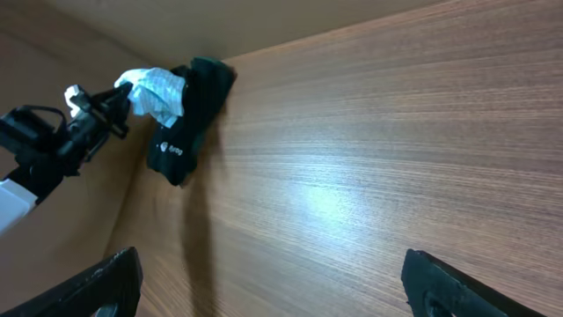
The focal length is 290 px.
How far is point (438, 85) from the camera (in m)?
0.355
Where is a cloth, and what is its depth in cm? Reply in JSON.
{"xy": [155, 95], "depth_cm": 59.8}
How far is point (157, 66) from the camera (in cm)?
89.2
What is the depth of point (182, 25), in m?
0.628
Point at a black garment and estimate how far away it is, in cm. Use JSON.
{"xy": [174, 143], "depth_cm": 64.4}
